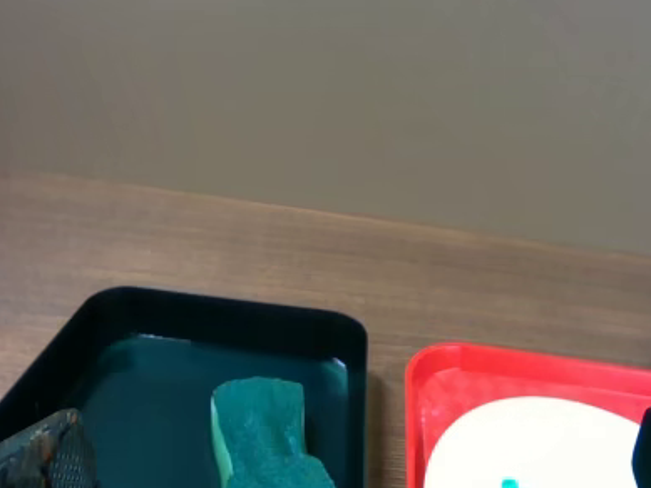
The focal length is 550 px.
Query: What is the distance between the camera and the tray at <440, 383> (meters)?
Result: 0.376
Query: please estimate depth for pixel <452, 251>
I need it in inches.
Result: 22.4
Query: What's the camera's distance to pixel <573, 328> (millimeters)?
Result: 464
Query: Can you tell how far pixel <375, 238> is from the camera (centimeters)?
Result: 57.8
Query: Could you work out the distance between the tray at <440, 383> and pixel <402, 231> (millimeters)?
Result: 252
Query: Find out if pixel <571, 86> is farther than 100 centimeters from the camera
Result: no
